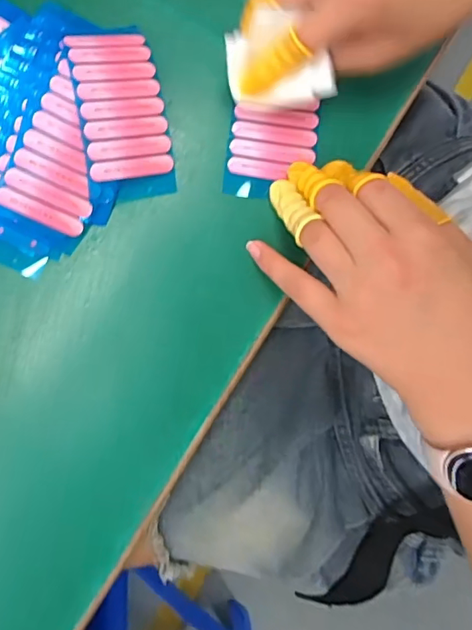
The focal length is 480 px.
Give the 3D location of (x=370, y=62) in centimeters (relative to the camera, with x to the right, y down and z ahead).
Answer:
(7.3, -13.7, 25.5)

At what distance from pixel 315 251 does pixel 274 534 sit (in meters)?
0.256

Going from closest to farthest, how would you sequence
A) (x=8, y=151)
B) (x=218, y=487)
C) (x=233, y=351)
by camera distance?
(x=8, y=151) < (x=233, y=351) < (x=218, y=487)

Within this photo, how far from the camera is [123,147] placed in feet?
0.848

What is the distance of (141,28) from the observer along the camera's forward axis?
0.273 metres

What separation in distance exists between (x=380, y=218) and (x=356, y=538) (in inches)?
11.28

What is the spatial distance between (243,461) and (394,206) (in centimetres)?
25.2

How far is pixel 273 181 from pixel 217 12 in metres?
0.119

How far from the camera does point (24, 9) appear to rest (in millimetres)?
255

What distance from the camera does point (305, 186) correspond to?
0.278 metres

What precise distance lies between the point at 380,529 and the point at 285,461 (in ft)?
0.321

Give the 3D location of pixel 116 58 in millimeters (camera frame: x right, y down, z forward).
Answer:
(-68, -152, 254)

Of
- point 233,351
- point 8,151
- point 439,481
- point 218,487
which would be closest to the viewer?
point 8,151

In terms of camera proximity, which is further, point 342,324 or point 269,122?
point 269,122

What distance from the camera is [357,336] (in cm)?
26.0

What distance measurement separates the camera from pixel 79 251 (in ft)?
0.896

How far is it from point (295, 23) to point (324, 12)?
1.5 centimetres

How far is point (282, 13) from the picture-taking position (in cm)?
22.8

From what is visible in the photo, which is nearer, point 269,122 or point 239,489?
point 269,122

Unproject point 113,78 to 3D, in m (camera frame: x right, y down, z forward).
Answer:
(-0.069, -0.137, 0.252)

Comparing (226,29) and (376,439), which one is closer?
(226,29)

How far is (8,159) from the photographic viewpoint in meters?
0.239

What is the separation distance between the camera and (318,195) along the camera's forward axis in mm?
264
